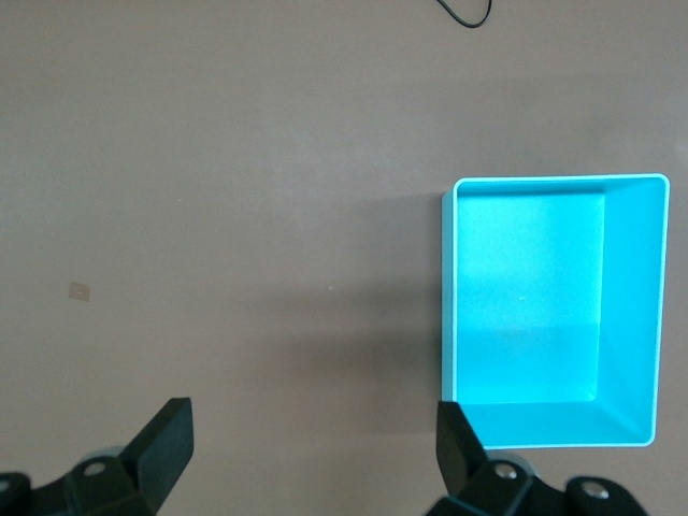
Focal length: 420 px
How far do you reckon the bin at (629, 312) is from the surface at (283, 108)?
around 516 millimetres
camera to the bin at (629, 312) distance pls
around 517 millimetres
Which is farther from the spot the photo was taken from, the surface at (456, 237) or the surface at (149, 147)?
the surface at (149, 147)
Tell me how far into the scene the surface at (550, 183) sits, measured from the camera.
around 483 millimetres
Give the depth of the surface at (283, 108) relative to the camera.
around 552 millimetres
I wonder if the surface at (154, 427) is further away from the camera than the surface at (313, 26). Write 1 for yes and 0 for no.
0
